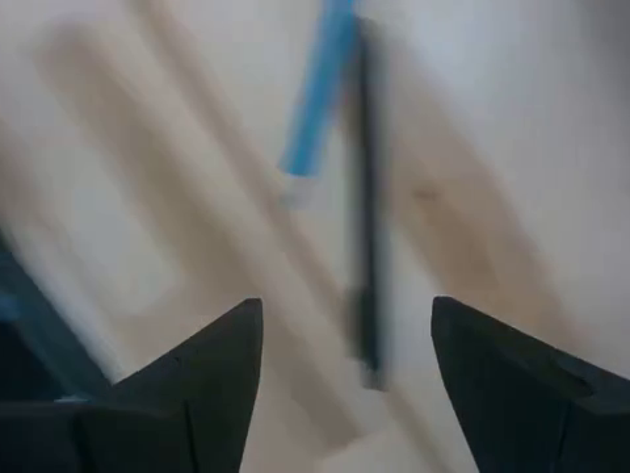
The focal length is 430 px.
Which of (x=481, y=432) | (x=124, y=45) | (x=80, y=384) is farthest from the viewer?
(x=80, y=384)

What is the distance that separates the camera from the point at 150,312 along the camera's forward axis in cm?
18.6

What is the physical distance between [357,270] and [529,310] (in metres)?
0.075

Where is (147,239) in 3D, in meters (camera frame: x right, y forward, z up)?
(-0.072, 0.181, -0.001)

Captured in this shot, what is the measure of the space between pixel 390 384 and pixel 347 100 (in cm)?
12.2

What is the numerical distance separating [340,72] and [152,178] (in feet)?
0.287

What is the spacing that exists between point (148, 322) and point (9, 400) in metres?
0.083

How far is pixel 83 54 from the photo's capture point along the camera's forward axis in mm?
168

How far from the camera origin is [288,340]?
186 millimetres

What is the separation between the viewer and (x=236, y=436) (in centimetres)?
8.2

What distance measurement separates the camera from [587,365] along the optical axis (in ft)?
0.226

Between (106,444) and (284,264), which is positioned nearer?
(106,444)

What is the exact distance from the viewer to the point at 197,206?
177 mm

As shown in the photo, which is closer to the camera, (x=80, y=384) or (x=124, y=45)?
(x=124, y=45)

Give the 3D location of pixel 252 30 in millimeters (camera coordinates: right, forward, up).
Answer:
(-24, 164, 80)

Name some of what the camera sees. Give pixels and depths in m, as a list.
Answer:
- blue pencil [323, 86]: 0.167 m
- black pen [368, 197]: 0.173 m

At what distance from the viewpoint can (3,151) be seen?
0.578ft

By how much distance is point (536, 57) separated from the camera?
6.40 inches
